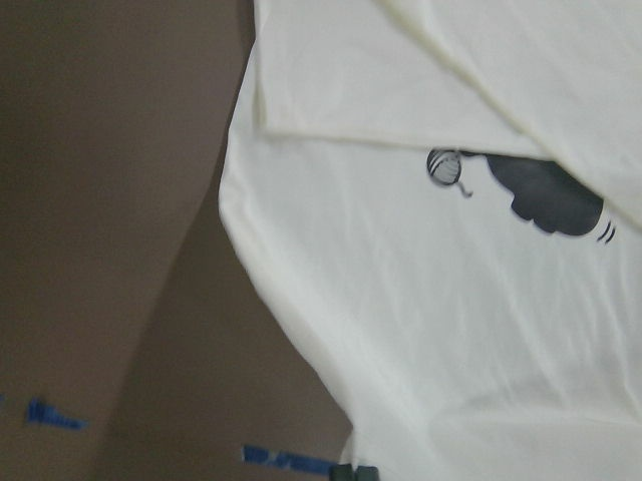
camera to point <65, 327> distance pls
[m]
The depth is 0.274m.
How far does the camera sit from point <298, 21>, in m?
0.318m from the camera.
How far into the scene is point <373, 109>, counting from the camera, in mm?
Around 336mm.
